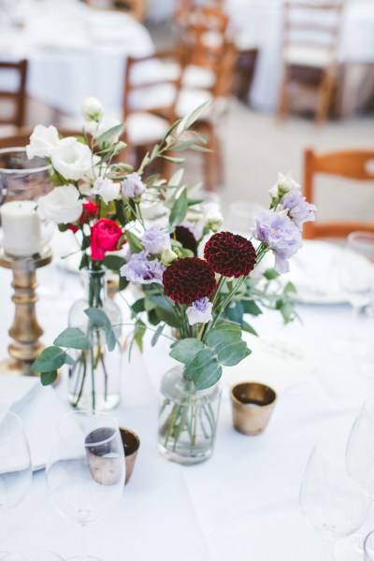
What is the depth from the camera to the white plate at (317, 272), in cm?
150.0
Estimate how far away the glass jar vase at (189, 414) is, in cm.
92.1
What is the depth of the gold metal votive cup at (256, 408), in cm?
100.9
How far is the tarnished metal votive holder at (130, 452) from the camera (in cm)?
88.2
